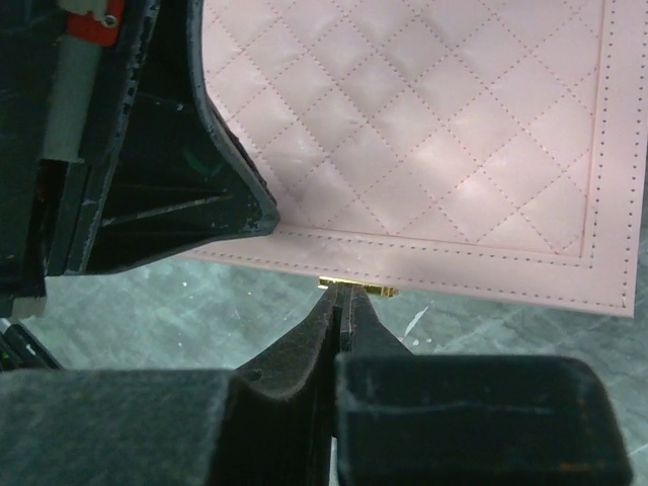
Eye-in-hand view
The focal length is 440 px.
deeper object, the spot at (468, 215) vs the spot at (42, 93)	the spot at (468, 215)
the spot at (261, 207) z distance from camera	17cm
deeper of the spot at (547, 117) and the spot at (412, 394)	the spot at (547, 117)
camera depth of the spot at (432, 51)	19cm
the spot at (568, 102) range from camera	17cm
